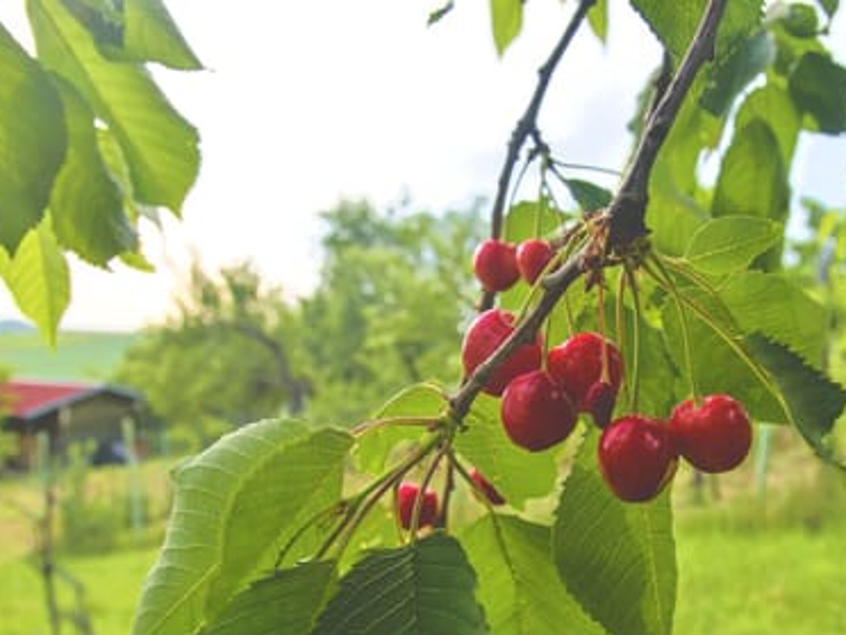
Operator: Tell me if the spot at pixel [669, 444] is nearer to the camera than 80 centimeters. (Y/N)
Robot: Y
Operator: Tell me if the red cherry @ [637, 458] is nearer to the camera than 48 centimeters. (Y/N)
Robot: Y
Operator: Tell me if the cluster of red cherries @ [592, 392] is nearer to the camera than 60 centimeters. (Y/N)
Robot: Y
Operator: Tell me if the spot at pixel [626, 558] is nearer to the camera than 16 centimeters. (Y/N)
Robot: N
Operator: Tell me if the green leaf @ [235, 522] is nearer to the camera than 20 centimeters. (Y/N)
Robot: N
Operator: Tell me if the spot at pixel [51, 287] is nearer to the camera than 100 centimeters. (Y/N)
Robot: Y
